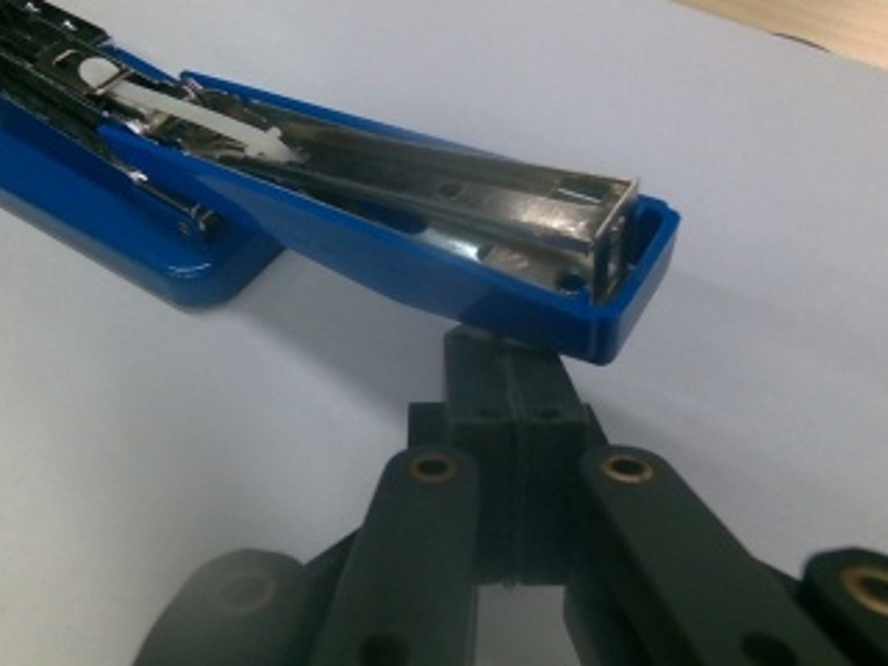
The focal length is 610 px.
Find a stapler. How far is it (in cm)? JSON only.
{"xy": [187, 173], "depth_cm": 11.8}
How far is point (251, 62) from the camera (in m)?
0.190
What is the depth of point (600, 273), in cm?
7.6
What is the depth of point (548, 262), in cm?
7.7
